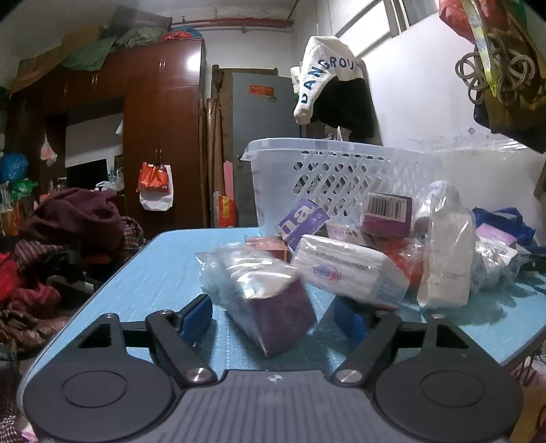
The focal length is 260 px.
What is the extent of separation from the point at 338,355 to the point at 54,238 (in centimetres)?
94.9

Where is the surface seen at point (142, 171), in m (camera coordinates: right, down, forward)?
(-1.224, -0.664, 2.111)

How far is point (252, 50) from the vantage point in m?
2.501

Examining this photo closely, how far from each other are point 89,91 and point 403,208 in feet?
9.921

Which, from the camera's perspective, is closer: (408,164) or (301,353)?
(301,353)

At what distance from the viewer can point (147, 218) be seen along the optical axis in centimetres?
226.7

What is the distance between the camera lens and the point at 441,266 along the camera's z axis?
0.148 meters

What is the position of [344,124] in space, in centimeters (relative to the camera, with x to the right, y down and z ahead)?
(40.4, -65.8, 127.2)

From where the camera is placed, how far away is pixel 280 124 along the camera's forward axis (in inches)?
103.43

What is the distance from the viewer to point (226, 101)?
8.315ft

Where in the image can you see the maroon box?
(273, 306)

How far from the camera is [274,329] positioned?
113 millimetres

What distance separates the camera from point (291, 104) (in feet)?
8.502

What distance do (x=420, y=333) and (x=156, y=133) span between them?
8.418 feet

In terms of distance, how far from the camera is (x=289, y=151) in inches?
10.36

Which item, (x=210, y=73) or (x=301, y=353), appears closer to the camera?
(x=301, y=353)

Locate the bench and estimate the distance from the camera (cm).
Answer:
(164, 265), 25.5 cm

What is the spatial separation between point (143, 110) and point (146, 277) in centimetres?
249.0

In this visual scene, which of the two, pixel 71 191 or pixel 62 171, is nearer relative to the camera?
pixel 71 191
